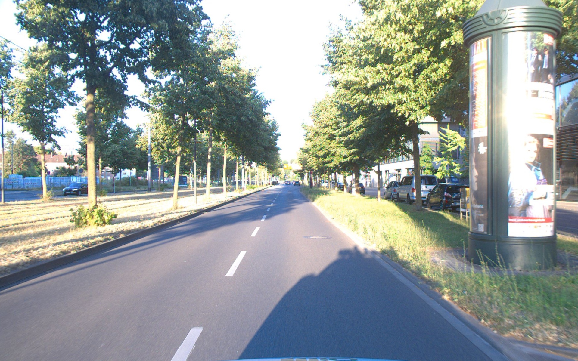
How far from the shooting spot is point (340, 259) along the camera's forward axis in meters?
9.86

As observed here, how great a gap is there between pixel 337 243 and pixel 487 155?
474 centimetres

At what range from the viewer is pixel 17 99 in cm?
3311

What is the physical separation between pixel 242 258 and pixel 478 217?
462 centimetres

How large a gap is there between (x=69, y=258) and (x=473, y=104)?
804cm

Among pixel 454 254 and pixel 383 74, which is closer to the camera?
pixel 454 254

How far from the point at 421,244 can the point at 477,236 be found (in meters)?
1.81

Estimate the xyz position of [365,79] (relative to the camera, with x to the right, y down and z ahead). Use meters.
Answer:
(2.13, -2.80, 14.57)

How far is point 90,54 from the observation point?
1448 cm

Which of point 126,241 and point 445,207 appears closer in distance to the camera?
point 126,241

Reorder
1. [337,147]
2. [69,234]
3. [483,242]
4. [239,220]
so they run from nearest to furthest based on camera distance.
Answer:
1. [483,242]
2. [69,234]
3. [239,220]
4. [337,147]

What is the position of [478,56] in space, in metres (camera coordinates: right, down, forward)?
(3.44, -2.16, 9.08)

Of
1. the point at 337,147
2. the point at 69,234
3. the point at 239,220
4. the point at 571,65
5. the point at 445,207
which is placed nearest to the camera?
the point at 69,234

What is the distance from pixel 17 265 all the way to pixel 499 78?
836cm

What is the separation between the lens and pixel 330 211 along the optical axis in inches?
950

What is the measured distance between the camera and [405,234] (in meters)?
13.1

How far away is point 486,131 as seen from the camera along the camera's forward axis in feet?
29.2

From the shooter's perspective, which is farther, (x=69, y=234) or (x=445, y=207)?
(x=445, y=207)

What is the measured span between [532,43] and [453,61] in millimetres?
5814

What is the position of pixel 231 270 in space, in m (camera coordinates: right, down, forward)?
(-1.08, 1.54, 8.46)

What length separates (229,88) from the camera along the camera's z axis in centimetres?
3251

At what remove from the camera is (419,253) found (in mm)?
9657

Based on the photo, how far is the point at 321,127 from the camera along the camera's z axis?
4376cm
